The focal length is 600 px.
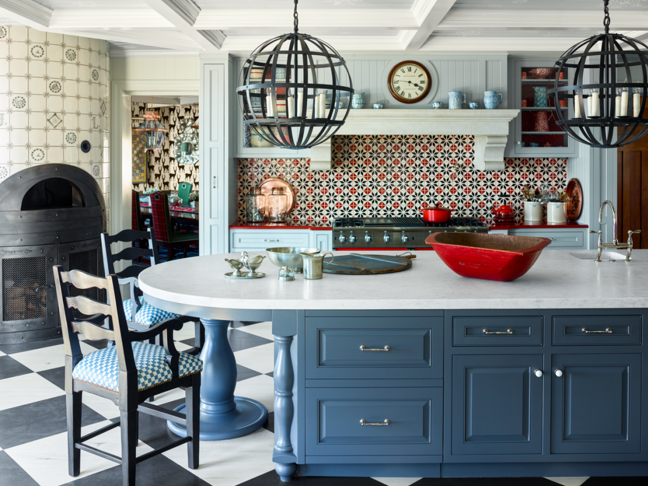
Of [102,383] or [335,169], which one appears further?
[335,169]

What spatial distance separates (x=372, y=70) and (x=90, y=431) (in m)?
3.94

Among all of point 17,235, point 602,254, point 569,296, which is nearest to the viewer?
point 569,296

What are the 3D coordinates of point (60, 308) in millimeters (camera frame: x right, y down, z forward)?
(-1129, 280, 2592)

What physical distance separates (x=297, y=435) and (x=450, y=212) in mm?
3678

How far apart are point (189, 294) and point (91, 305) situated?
384 mm

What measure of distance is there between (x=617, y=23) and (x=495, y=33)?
3.13ft

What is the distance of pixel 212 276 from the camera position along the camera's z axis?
2.93m

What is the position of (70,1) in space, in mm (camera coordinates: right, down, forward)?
(-1782, -1695, 4234)

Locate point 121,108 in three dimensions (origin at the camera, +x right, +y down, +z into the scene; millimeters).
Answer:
(-2090, -1387, 6220)

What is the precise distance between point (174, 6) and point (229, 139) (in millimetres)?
1738

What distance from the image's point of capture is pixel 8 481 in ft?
8.57

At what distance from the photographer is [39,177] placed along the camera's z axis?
195 inches

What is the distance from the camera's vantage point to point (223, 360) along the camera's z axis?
3205mm

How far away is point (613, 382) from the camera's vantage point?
8.26 ft

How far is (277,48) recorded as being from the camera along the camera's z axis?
98.9 inches

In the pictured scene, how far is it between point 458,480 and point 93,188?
13.4ft

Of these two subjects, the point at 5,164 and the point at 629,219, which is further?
the point at 629,219

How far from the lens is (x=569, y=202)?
5894 mm

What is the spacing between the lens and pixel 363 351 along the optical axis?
2.50 m

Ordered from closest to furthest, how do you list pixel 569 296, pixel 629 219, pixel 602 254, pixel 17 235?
pixel 569 296 < pixel 602 254 < pixel 17 235 < pixel 629 219

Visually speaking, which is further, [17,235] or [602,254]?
[17,235]

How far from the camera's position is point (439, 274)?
9.78 ft
